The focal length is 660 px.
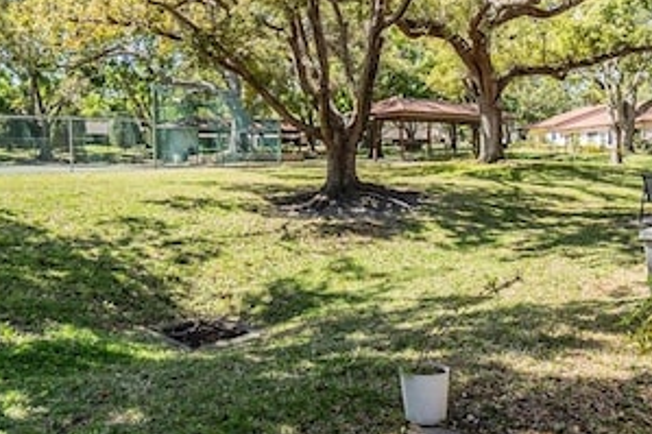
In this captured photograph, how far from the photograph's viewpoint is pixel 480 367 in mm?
4632

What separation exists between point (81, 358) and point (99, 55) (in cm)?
1515

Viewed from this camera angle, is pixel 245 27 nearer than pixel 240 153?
Yes

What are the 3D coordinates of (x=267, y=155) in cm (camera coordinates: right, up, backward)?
(-202, 214, -2243)

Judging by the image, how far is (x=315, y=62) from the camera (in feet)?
38.8

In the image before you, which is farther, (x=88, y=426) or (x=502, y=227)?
(x=502, y=227)

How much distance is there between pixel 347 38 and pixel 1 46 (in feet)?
49.6

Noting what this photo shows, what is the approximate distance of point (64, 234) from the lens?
28.8 ft

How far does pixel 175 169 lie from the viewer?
17541 millimetres

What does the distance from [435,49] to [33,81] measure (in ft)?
52.4

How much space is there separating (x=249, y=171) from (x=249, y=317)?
10592 mm

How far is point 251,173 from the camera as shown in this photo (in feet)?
54.6

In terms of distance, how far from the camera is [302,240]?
9703 mm

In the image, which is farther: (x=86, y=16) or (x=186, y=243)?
(x=86, y=16)

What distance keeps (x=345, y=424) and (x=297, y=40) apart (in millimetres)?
8937

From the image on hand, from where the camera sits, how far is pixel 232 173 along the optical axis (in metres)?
16.4

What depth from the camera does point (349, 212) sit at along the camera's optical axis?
11.3 m

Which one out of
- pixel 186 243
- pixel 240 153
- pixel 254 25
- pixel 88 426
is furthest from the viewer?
pixel 240 153

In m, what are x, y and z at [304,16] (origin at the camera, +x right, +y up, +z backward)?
(-0.41, 3.73, -11.97)

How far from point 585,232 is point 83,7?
371 inches

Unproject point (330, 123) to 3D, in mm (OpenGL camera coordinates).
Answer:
(74, 1727, -11891)

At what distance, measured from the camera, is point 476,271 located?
27.2ft

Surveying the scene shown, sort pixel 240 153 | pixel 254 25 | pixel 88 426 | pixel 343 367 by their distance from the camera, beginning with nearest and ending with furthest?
pixel 88 426, pixel 343 367, pixel 254 25, pixel 240 153
